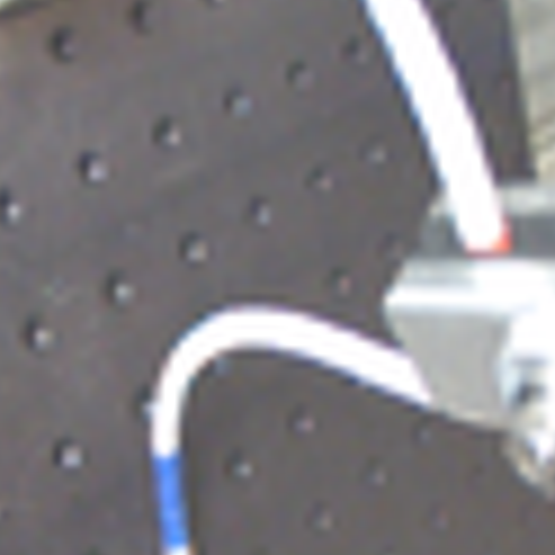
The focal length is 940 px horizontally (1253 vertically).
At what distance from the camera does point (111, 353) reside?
245 millimetres

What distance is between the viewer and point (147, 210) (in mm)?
251

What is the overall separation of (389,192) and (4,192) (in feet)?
0.439

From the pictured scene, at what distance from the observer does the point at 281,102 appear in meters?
0.280

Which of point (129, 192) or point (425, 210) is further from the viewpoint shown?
point (425, 210)

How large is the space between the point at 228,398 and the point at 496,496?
0.131 meters

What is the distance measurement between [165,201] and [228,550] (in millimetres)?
79

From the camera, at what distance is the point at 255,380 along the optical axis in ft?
0.902

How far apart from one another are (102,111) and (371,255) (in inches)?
4.01

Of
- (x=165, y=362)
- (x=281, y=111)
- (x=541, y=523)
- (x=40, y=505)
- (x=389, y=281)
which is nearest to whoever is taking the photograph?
(x=40, y=505)

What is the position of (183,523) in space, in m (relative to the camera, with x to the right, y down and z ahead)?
(-0.026, 0.051, 0.253)

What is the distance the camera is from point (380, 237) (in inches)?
12.07

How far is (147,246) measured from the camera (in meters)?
0.251

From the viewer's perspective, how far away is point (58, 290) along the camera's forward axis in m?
0.235

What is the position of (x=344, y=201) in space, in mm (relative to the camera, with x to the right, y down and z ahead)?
(21, -18, 296)

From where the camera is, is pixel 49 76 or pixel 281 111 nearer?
pixel 49 76

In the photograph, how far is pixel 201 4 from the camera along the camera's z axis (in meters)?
0.261

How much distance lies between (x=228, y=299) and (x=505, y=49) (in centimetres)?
14.8

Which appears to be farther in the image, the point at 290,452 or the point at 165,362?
the point at 290,452

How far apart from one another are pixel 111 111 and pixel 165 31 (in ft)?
0.080

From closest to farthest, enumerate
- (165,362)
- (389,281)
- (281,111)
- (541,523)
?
(165,362)
(281,111)
(389,281)
(541,523)

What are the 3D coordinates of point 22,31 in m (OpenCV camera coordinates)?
(-0.064, -0.047, 0.227)

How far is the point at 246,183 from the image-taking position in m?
0.272
